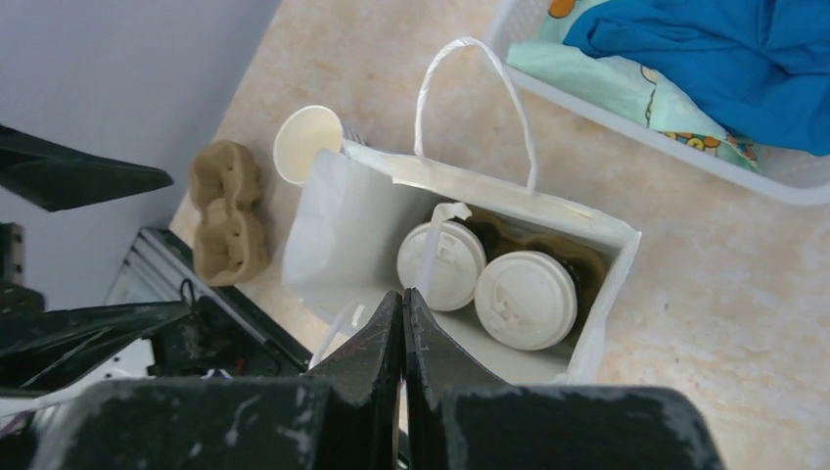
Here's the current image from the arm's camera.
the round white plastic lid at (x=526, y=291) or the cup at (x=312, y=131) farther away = The cup
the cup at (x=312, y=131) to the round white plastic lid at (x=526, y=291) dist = 31 centimeters
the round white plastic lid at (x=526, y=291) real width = 9 centimeters
